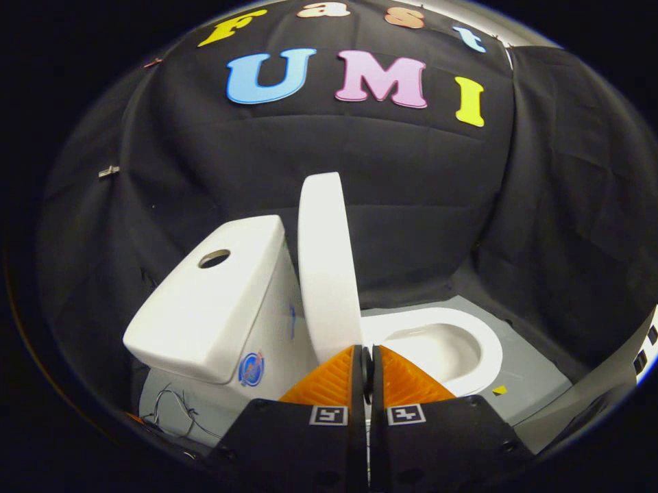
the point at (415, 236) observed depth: 963 millimetres
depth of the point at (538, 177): 673 millimetres
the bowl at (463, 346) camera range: 467 millimetres
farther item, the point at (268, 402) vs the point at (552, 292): The point at (552, 292)
